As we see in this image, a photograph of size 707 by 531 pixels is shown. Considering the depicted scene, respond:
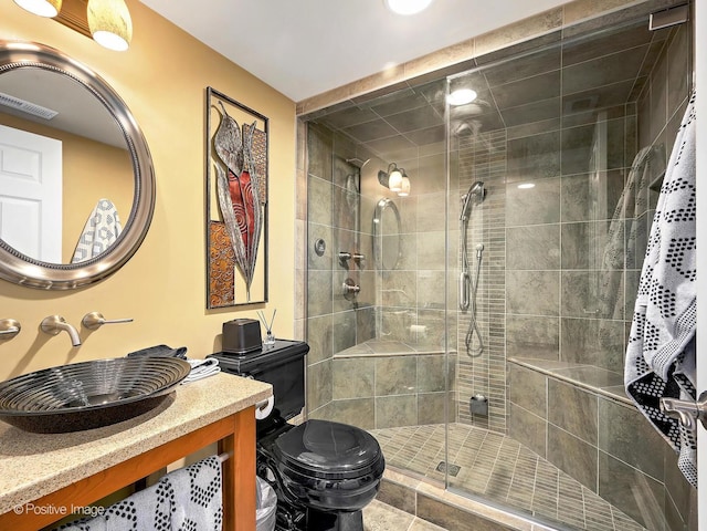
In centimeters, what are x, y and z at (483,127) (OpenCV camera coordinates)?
(91, -97, 236)

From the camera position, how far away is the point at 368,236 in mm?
3033

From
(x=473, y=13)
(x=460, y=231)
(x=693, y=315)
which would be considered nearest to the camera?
(x=693, y=315)

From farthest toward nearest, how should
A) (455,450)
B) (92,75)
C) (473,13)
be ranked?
(455,450) > (473,13) > (92,75)

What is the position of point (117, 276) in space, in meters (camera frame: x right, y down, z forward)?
(-0.96, 0.04, 1.36)

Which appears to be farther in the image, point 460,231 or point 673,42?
point 460,231

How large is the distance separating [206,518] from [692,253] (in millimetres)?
1402

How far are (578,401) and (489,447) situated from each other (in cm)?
70

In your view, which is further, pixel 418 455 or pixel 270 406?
pixel 418 455

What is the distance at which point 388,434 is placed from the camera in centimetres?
256

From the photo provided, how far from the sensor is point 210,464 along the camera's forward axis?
3.25 feet

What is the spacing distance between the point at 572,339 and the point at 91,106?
2.68 meters

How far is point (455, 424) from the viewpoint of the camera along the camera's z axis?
244 centimetres

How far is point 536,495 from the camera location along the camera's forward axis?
1.80 metres

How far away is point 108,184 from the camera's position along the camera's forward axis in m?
1.33

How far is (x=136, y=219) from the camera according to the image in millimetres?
1397

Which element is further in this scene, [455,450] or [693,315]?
[455,450]

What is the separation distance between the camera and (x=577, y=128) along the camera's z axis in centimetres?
207

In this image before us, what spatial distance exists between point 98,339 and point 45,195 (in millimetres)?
555

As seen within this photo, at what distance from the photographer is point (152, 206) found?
1455 mm

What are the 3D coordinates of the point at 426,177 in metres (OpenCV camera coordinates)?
(0.64, -0.76, 2.92)

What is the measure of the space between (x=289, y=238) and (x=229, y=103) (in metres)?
0.86

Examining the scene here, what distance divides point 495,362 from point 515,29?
2072 mm
